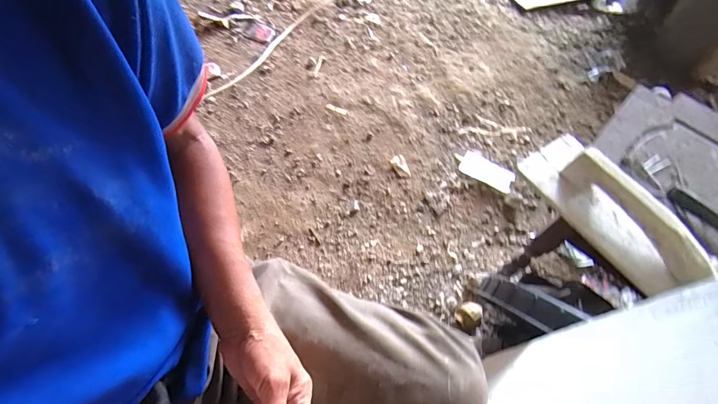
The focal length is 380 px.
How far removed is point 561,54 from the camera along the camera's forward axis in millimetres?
1335

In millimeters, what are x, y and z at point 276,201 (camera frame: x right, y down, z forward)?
(-205, -2, 934)

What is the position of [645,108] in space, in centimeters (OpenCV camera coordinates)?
(55.6, -18.2, 72.7)

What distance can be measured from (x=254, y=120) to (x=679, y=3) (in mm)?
1724

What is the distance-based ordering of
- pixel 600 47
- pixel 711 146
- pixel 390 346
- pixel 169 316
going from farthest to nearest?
pixel 600 47, pixel 711 146, pixel 390 346, pixel 169 316

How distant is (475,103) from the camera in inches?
46.20

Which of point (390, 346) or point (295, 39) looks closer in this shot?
point (390, 346)

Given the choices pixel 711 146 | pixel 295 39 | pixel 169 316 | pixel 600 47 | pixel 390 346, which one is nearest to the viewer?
pixel 169 316

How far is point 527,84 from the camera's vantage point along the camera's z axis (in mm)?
1243

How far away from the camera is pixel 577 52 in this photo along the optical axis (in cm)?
133.6

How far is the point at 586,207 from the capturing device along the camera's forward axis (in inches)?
22.75

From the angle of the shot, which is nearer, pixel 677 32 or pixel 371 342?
pixel 371 342

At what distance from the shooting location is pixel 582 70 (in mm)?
1302

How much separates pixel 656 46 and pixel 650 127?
937 mm

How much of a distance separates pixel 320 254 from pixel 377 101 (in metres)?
0.517

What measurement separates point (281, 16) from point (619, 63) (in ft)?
3.892

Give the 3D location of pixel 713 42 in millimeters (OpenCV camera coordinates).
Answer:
(1179, -532, 1248)

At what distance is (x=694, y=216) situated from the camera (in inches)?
23.55

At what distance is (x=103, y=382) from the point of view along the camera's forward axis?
312mm

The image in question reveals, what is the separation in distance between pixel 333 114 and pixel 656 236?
0.802 m

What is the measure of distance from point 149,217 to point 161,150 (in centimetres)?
5.6

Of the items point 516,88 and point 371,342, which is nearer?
point 371,342

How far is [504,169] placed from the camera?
106.0 cm
